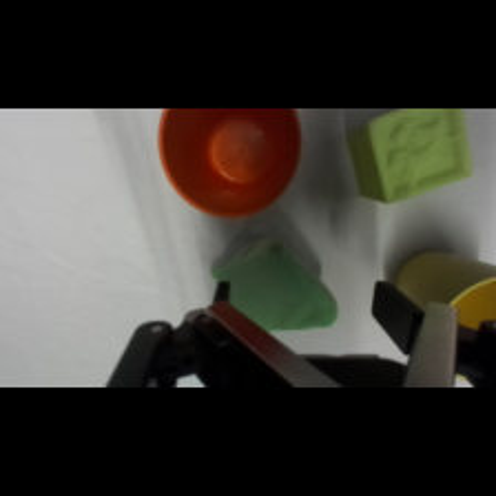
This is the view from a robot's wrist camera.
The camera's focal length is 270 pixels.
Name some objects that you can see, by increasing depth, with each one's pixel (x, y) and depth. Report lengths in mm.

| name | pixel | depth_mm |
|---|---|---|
| lime green block | [404, 153] | 174 |
| yellow cup | [441, 277] | 192 |
| orange cup | [226, 162] | 226 |

